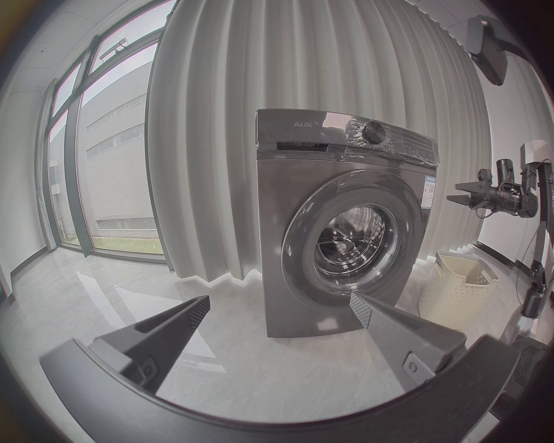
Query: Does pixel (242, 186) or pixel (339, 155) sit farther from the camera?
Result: Pixel (242, 186).
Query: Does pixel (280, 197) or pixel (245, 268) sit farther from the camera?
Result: Pixel (245, 268).
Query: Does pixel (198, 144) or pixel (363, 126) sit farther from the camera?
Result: Pixel (198, 144).
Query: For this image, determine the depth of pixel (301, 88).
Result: 60.8cm.
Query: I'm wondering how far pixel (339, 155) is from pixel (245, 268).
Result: 85.0cm.
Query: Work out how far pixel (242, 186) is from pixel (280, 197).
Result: 48.4cm.
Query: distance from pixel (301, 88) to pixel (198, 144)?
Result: 60.9cm.
